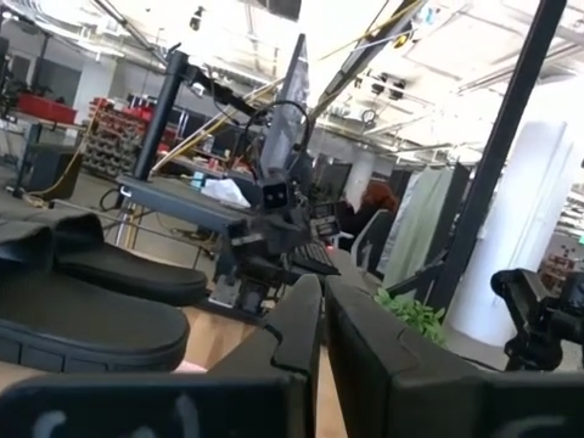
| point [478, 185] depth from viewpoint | 84 centimeters |
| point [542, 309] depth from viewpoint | 83 centimeters |
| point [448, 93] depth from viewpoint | 498 centimeters |
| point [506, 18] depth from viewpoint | 352 centimeters |
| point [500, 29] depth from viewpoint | 364 centimeters |
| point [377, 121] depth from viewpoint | 510 centimeters |
